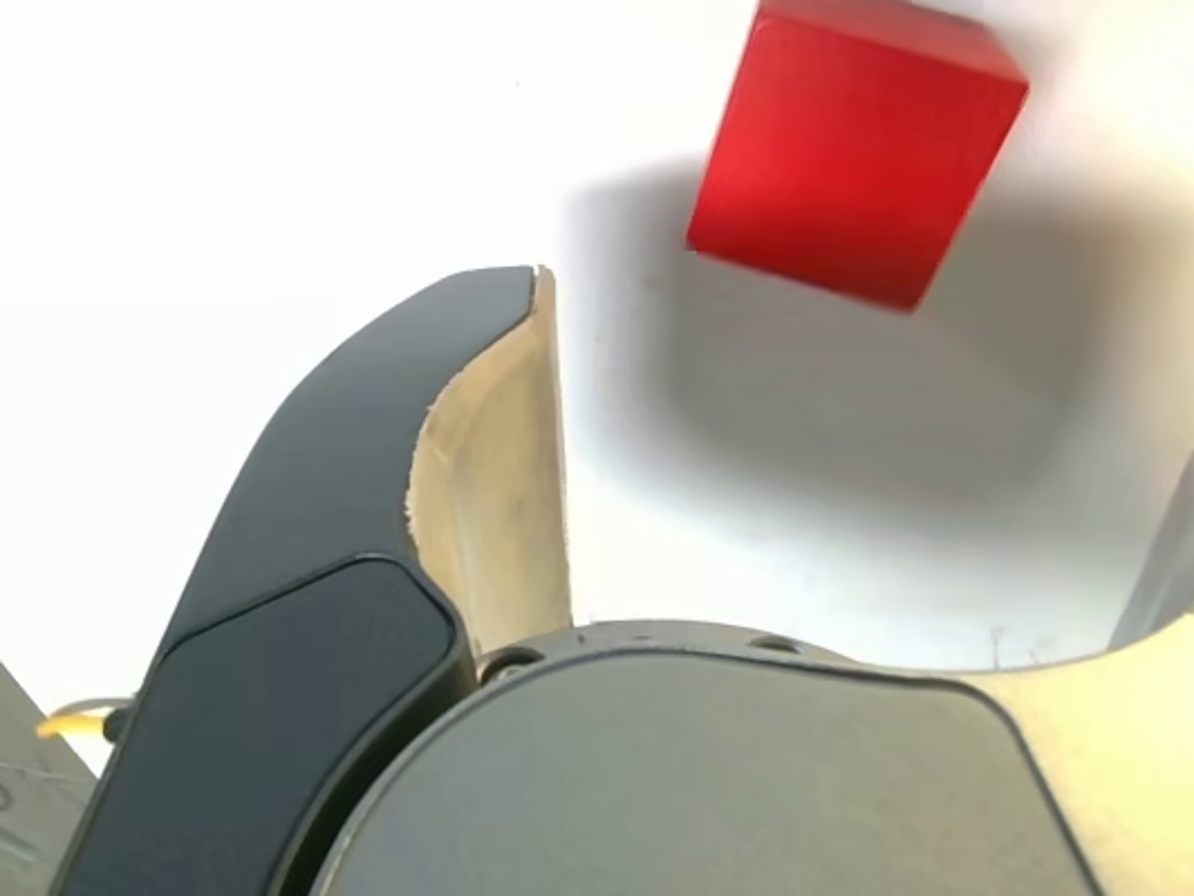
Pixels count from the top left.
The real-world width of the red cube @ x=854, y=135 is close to 4 centimetres.
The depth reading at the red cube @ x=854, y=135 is 13 centimetres.
